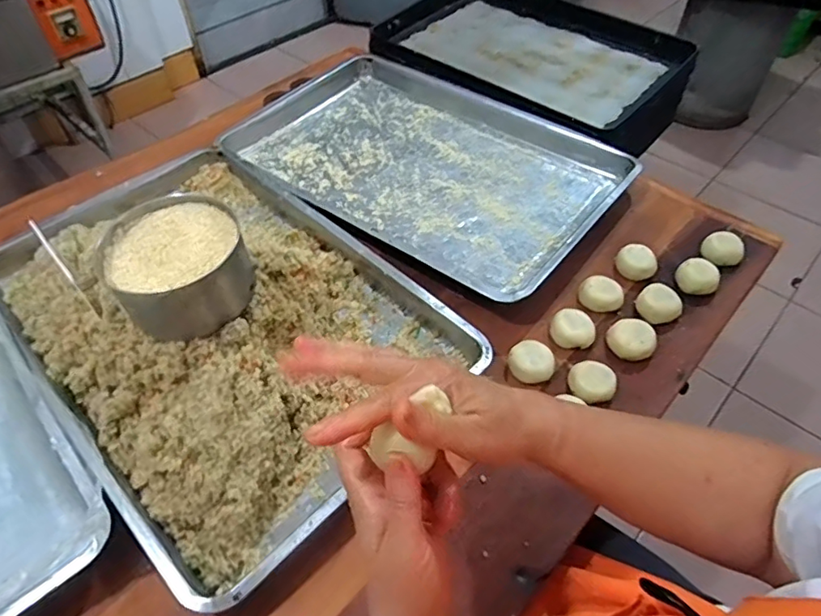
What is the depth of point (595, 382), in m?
0.618
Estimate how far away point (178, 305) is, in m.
0.530
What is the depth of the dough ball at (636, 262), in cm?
75.0
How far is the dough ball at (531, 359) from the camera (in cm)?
64.6
